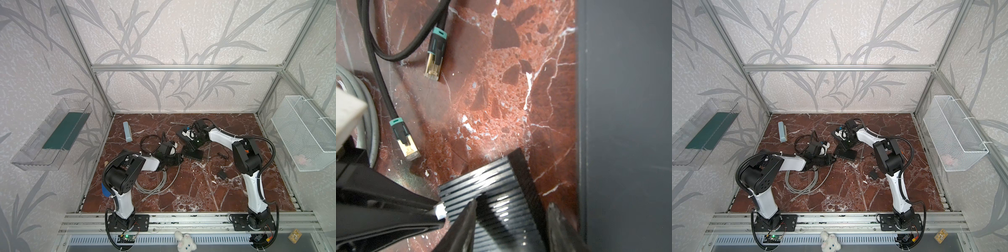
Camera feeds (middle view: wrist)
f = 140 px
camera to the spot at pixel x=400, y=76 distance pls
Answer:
0.172 metres
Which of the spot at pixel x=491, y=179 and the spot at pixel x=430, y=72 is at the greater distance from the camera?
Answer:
The spot at pixel x=430, y=72
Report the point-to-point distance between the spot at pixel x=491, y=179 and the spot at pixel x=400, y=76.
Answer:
0.163 metres
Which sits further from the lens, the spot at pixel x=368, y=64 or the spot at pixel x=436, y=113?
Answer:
The spot at pixel x=368, y=64
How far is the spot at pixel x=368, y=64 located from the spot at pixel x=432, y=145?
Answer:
0.152 metres
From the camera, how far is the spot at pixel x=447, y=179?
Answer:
0.144 metres
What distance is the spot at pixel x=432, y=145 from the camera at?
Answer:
0.152 metres
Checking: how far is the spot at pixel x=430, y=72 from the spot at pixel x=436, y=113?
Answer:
0.037 metres
